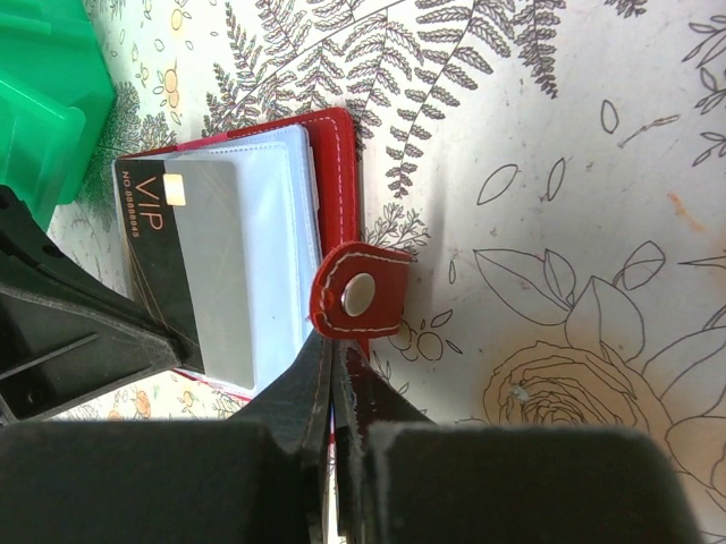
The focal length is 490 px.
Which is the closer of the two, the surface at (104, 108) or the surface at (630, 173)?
surface at (630, 173)
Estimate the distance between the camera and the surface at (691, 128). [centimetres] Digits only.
9.0
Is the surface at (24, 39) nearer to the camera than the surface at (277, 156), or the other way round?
surface at (277, 156)
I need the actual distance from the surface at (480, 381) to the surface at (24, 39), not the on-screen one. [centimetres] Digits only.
24.2
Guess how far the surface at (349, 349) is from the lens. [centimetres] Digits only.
12.0
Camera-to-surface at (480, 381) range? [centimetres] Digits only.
12.5
